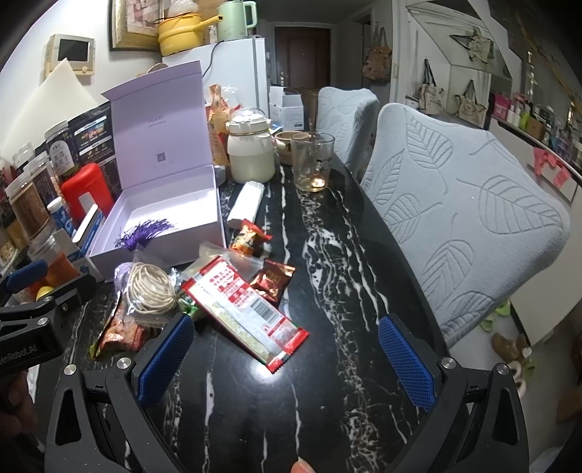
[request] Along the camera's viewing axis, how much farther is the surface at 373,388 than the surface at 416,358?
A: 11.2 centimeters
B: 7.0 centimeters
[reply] A
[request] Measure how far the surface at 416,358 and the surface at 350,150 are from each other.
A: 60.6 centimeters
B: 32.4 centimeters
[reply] A
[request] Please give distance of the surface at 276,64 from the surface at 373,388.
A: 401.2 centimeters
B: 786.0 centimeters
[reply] A
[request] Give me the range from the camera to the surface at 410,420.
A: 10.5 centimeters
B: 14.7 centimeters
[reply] B
